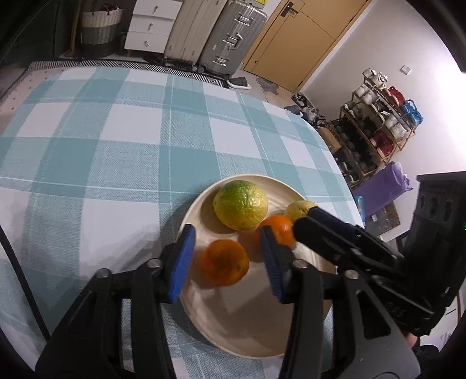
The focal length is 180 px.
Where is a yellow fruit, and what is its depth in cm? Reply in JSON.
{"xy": [298, 208], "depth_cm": 21.1}
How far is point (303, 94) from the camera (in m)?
2.426
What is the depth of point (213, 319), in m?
0.132
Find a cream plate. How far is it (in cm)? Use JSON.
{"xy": [233, 329], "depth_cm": 13.3}
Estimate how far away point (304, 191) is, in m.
0.314
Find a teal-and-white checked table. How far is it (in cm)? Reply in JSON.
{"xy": [116, 140], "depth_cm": 19.6}
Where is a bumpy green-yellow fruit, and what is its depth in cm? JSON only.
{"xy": [240, 204], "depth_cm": 16.5}
